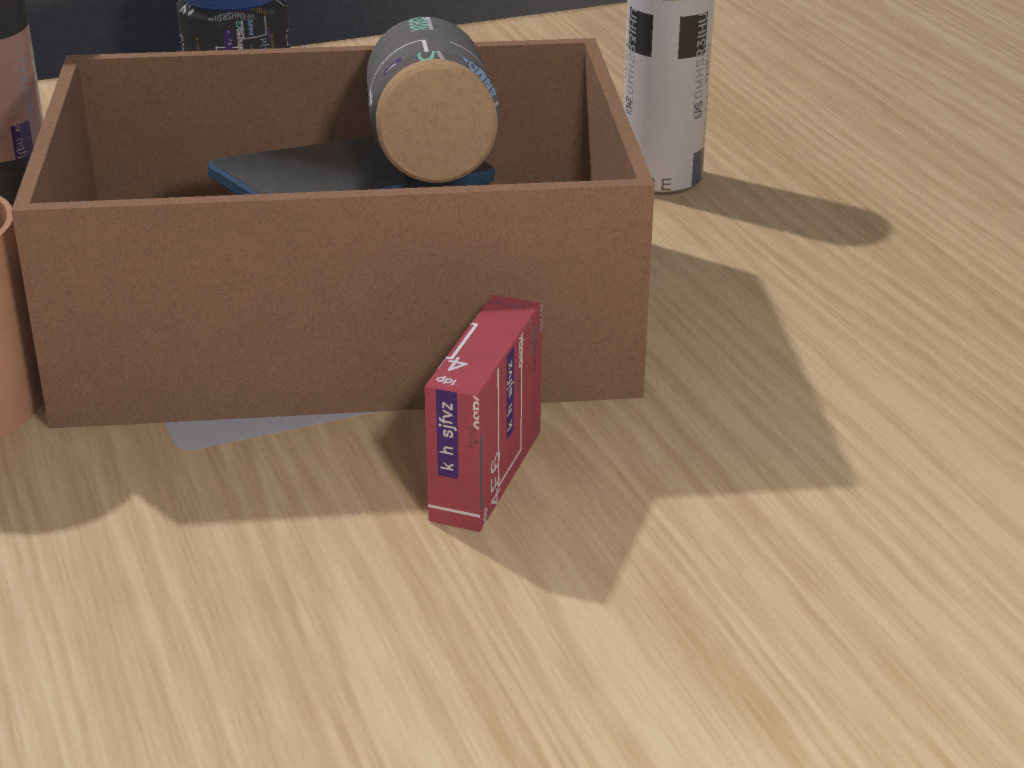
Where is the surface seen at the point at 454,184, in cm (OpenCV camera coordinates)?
(-3.1, -10.7, 89.0)

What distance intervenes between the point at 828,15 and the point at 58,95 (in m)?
0.697

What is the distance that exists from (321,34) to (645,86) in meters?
0.507

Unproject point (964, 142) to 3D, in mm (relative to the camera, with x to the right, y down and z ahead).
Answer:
(308, -165, 1134)

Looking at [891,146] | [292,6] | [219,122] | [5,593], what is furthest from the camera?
[292,6]

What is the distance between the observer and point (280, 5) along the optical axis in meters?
1.114

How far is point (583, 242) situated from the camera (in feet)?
2.642

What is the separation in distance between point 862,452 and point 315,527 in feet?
0.881

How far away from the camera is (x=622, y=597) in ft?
2.360

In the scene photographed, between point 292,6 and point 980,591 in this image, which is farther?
point 292,6

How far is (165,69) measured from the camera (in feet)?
3.080

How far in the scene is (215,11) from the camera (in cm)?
109.4

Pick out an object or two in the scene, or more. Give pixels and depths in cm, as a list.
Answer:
- jar (431,100): 82.3 cm

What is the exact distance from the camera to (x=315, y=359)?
2.706ft

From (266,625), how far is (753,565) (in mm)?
215

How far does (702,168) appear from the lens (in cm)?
106.8

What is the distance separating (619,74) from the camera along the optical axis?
4.067 feet

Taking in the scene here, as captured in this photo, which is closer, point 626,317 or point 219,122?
point 626,317
